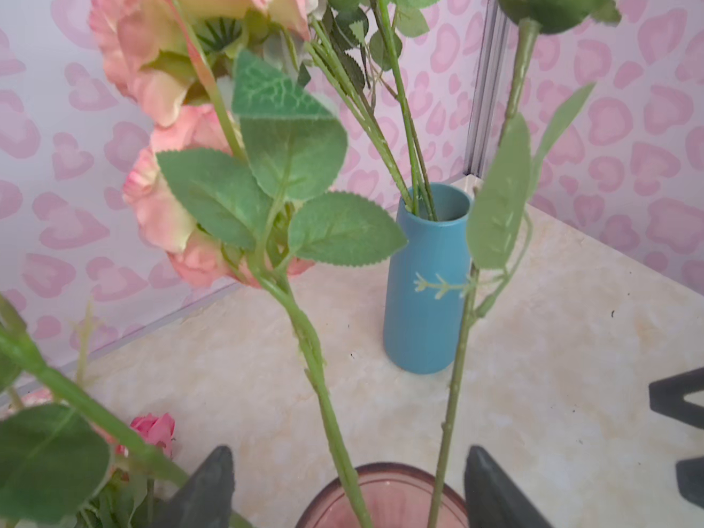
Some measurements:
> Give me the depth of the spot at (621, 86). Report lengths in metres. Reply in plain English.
The camera is separated from the spot at (621, 86) by 0.558 m.
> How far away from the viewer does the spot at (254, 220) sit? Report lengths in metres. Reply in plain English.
From the lens, the spot at (254, 220) is about 0.119 m away.
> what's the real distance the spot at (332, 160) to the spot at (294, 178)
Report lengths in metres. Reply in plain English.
The spot at (294, 178) lies at a distance from the spot at (332, 160) of about 0.014 m.
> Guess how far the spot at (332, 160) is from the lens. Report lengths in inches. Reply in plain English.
From the lens, the spot at (332, 160) is about 4.1 in away.
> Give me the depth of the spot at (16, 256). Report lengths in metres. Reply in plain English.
The z-distance from the camera to the spot at (16, 256) is 0.429 m.
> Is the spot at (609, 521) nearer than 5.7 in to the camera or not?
No.
